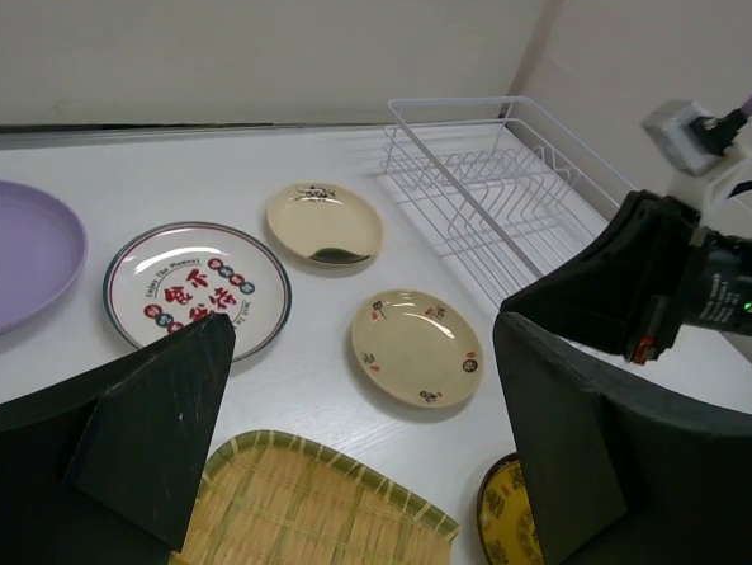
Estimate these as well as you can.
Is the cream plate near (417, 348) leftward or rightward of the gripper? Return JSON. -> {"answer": "right"}
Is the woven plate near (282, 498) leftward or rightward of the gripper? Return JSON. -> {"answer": "left"}
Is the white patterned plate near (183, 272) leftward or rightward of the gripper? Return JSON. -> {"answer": "left"}
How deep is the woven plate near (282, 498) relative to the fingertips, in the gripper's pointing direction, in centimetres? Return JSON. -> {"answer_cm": 2.4}
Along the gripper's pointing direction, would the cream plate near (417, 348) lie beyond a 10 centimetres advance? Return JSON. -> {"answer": true}
